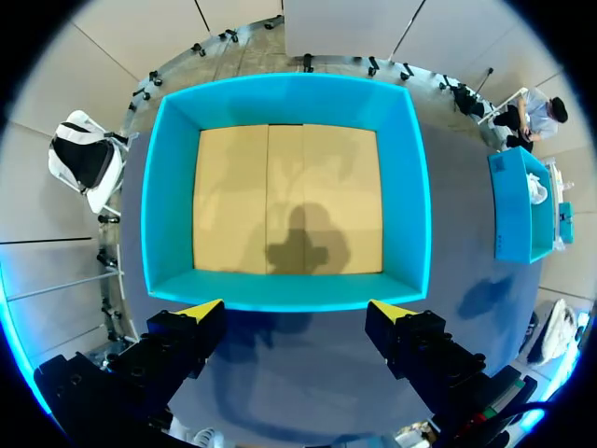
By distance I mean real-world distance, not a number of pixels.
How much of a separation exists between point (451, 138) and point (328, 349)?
1.887 feet

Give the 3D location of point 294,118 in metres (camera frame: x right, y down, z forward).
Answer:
(-0.005, -0.199, 0.317)

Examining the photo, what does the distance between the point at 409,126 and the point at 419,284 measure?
216 millimetres

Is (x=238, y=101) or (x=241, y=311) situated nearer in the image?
(x=238, y=101)

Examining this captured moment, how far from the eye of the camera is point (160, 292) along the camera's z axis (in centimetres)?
20.5

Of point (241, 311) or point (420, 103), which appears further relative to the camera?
point (420, 103)

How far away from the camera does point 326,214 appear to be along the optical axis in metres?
0.340

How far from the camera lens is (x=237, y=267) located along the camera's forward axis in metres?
0.339

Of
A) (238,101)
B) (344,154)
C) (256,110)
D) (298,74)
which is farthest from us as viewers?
(344,154)

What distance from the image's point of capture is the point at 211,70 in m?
1.080

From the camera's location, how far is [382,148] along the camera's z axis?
1.047 feet

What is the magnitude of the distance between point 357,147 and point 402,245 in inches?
7.84

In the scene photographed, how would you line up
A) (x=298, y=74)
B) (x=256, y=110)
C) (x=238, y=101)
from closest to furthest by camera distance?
(x=298, y=74) → (x=238, y=101) → (x=256, y=110)

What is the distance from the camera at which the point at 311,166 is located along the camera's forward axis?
0.340m

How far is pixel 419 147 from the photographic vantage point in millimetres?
206

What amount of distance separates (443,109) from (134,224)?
2.079 meters

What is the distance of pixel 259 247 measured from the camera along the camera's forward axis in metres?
0.339

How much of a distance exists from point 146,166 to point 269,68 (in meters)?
1.387

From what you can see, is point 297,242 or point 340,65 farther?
point 340,65

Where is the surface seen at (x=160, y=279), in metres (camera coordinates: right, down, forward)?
(-0.199, 0.074, 0.232)

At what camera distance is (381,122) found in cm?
30.2

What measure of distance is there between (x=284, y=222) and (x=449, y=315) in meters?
0.461

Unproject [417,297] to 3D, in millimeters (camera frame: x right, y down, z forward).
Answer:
(151, 86, 204)
